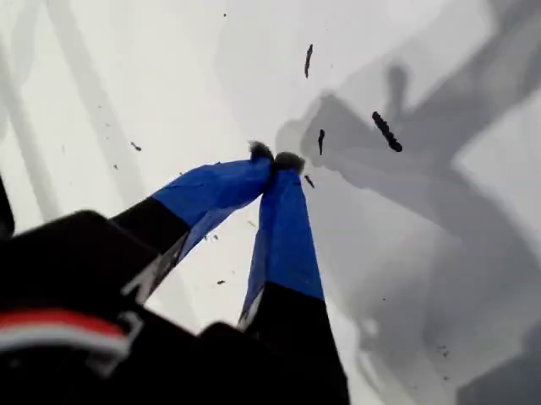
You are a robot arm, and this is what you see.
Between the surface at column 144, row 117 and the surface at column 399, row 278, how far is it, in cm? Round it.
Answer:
18
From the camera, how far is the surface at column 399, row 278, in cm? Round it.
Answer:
16
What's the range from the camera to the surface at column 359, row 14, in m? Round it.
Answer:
0.14
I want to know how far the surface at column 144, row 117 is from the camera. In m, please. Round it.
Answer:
0.25
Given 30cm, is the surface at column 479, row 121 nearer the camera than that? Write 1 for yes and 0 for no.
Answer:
1
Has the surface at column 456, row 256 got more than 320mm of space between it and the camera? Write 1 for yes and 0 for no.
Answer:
0
